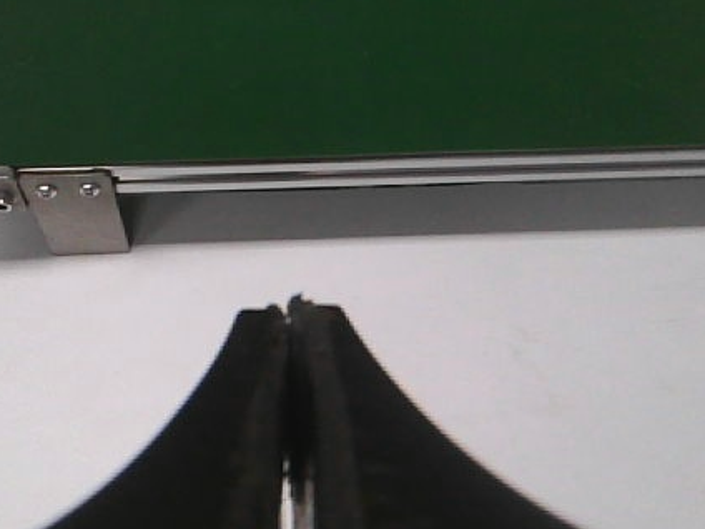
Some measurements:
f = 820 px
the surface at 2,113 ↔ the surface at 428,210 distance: 193 millimeters
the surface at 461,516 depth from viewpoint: 66 millimeters
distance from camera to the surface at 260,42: 330 millimeters
